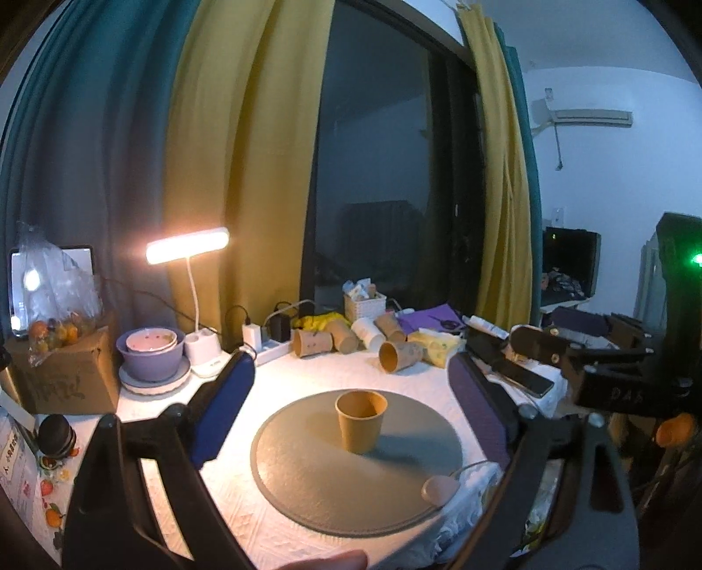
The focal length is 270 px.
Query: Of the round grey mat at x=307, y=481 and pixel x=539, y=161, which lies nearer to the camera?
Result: the round grey mat at x=307, y=481
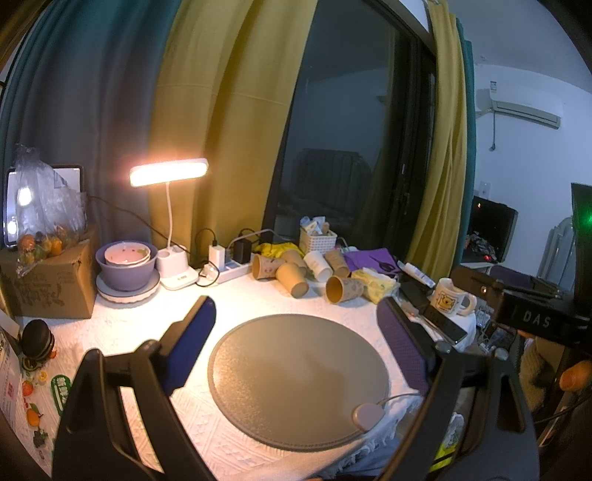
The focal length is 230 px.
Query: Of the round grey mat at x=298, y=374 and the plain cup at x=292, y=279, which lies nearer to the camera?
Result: the round grey mat
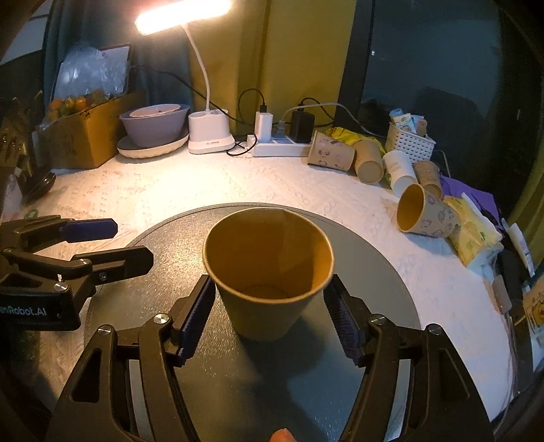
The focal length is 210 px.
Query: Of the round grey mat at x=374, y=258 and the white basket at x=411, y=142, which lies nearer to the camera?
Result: the round grey mat
